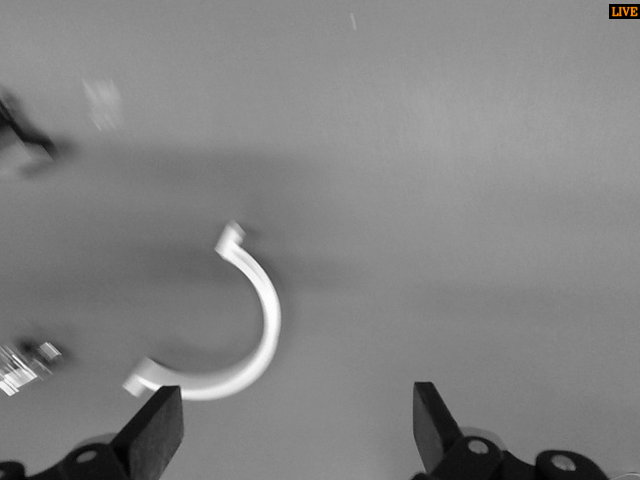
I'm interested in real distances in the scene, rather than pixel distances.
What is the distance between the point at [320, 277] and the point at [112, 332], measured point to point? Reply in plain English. The distance is about 21.0 centimeters.
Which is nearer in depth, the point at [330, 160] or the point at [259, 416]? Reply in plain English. I'd say the point at [330, 160].
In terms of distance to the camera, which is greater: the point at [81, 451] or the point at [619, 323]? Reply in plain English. That's the point at [619, 323].
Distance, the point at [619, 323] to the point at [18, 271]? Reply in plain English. I get 57.8 centimeters.
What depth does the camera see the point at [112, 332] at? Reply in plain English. Estimated at 38.1 centimeters.
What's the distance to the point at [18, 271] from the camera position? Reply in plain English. About 36.6 centimeters.
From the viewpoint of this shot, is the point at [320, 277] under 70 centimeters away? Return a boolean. True
